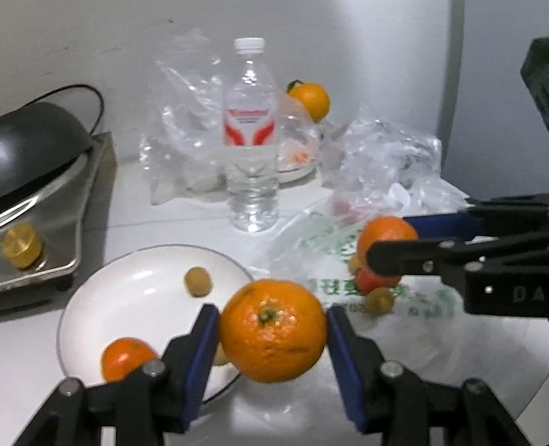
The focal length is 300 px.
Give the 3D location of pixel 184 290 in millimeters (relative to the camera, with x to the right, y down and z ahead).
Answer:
(-85, 63, 264)

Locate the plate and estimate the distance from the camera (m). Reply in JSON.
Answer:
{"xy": [138, 275], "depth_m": 0.264}

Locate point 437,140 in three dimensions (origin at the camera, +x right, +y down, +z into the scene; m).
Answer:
(0.214, -0.111, 0.334)

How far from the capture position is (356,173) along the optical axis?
0.353m

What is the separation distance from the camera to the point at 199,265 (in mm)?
274

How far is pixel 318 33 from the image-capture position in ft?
1.946

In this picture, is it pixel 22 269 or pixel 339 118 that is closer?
pixel 22 269

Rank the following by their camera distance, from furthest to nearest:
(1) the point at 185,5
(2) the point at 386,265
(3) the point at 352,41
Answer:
(3) the point at 352,41
(1) the point at 185,5
(2) the point at 386,265

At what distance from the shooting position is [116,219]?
0.384 metres

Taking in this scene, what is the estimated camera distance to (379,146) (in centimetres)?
34.3

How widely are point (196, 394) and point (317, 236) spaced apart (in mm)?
266

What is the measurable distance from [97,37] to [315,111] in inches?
19.26

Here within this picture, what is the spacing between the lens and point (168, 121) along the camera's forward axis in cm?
36.4

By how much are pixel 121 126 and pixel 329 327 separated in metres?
0.619

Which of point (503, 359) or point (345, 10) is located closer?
point (503, 359)

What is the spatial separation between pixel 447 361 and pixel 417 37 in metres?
0.868

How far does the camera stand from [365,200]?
33.3cm

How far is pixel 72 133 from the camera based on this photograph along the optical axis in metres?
0.363
